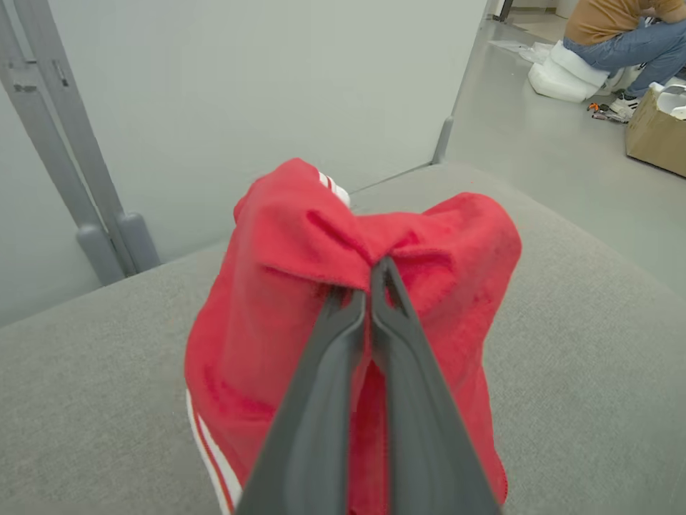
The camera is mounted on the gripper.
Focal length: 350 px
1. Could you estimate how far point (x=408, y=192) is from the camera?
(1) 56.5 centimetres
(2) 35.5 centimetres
(1)
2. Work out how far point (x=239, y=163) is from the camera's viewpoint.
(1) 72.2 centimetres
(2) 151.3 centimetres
(1)
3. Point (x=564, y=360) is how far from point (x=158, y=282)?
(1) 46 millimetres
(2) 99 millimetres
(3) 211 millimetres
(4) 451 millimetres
(4)
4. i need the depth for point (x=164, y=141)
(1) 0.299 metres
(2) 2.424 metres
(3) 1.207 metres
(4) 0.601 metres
(4)
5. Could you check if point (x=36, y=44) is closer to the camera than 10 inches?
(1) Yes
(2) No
(2)
